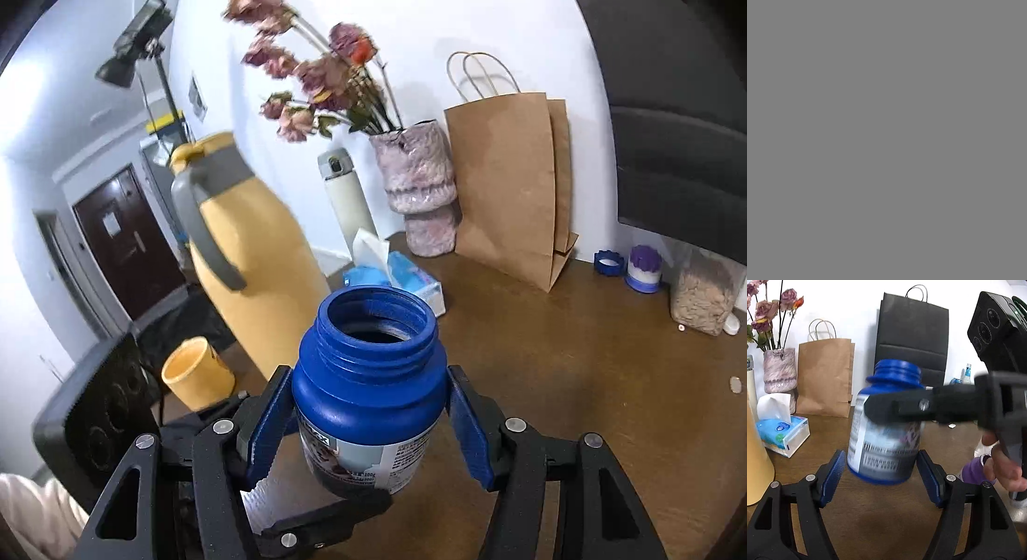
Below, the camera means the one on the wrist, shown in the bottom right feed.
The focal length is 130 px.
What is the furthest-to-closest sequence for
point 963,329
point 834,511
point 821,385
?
1. point 963,329
2. point 821,385
3. point 834,511

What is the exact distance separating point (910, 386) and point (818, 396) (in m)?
0.391

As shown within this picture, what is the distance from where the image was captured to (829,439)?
0.310 m

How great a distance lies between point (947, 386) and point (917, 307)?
17.28 inches

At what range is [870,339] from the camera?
16.99 inches

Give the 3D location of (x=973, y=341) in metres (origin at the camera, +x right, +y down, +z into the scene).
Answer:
(0.107, -0.094, 0.116)

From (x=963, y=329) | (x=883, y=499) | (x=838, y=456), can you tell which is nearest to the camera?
(x=838, y=456)

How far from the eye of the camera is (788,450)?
21.8cm

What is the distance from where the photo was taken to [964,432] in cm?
43.5

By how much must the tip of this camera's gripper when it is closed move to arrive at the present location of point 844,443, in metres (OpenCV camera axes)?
(-0.096, 0.025, 0.177)

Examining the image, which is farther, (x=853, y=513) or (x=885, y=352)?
(x=885, y=352)

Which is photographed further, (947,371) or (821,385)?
(947,371)

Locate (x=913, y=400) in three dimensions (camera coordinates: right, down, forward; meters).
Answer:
(0.014, -0.011, 0.069)

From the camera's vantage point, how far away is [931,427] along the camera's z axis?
1.446 feet

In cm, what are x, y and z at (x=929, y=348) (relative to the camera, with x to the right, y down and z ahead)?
(14.4, -23.8, 38.3)

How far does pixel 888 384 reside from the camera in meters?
0.095

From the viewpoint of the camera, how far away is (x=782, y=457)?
0.218m

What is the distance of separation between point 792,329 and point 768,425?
37.5cm

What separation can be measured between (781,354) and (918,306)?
462mm

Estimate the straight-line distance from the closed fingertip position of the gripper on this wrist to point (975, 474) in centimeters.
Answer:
13.7

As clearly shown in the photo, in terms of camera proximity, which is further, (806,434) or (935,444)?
(935,444)

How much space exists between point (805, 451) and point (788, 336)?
1.415 feet

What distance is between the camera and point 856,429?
0.097m

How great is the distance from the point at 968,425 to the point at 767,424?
685 mm

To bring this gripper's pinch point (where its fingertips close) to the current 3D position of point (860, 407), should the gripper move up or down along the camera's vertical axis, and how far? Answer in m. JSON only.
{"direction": "up", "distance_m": 0.040}

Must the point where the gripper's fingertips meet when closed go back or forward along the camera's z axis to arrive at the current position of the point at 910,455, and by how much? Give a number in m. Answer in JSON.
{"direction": "back", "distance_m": 0.034}

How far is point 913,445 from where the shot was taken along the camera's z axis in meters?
0.097
